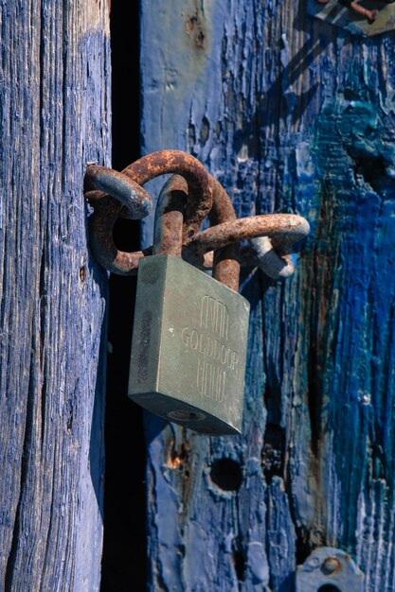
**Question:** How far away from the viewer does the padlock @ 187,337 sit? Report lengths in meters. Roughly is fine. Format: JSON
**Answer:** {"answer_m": 0.44}

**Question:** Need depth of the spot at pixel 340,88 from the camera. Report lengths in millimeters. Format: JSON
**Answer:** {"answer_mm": 499}

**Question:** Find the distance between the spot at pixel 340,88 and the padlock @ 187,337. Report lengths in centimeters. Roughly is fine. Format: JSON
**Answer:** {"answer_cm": 10}

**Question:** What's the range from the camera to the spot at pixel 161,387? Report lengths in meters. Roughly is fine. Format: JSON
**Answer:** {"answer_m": 0.43}

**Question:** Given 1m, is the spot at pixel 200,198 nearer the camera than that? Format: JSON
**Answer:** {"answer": true}

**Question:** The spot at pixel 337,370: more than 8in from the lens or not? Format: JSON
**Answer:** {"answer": true}

